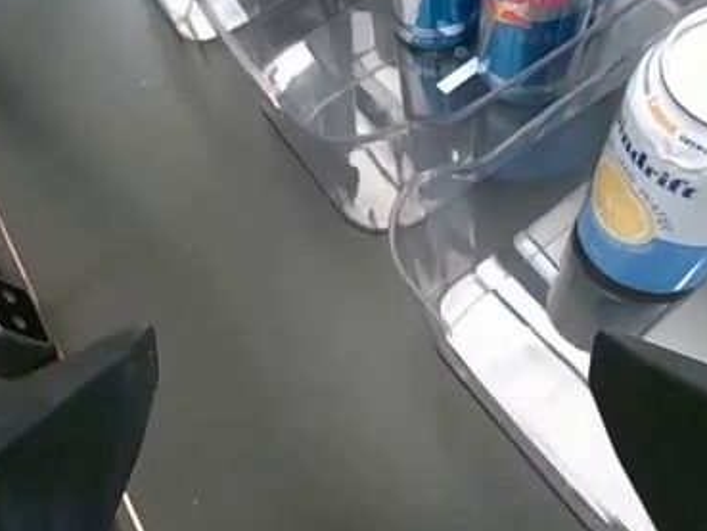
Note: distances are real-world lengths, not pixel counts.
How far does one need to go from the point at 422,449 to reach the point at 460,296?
0.078m

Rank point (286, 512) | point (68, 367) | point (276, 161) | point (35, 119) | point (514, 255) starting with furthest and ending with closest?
1. point (35, 119)
2. point (276, 161)
3. point (514, 255)
4. point (286, 512)
5. point (68, 367)

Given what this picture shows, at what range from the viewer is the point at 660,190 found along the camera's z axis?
0.224 metres

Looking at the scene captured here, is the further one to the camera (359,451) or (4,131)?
(4,131)

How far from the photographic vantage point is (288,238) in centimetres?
34.5

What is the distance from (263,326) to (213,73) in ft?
0.583

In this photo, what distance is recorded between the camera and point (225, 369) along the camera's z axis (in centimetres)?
32.1

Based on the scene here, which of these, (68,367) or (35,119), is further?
(35,119)

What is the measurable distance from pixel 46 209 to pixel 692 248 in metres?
0.346

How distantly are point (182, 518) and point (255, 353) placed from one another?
85mm

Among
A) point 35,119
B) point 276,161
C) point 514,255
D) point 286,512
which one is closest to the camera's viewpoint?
point 286,512

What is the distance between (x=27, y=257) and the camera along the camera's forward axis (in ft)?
1.189

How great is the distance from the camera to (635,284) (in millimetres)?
294

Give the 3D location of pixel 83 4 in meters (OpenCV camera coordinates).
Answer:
(-0.200, -0.192, 0.439)

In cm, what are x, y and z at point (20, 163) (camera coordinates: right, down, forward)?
(-21.8, -6.6, 39.0)

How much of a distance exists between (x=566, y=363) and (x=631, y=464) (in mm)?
211

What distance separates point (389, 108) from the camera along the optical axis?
36.9cm

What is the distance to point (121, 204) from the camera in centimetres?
36.7

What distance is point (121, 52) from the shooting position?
41.6 cm

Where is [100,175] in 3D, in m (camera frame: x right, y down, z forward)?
(-0.158, -0.056, 0.378)

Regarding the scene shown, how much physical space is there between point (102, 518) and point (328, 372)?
0.750 ft

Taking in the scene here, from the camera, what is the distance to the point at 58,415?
7.3cm

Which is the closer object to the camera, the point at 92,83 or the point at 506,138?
the point at 506,138
